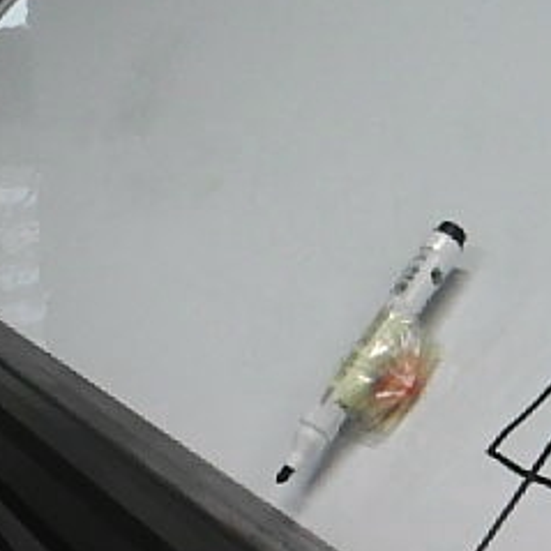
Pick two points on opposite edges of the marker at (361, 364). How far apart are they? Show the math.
Real size ≈ 12.8 cm
Opposite edges: (280, 482), (458, 226)
Apparent size = √((458 - 280)² + (482 - 226)²) = 312 px
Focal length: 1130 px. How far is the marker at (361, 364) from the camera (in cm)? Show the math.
Distance = focal length × real size / apparent size = 1130 × 12.8 / 312 = 46.4 cm
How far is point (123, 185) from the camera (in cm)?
67.3
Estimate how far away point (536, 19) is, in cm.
54.4
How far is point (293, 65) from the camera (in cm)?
64.1
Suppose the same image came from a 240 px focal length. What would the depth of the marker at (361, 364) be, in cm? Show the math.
Distance = focal length × real size / apparent size = 240 × 12.8 / 312 = 9.8 cm
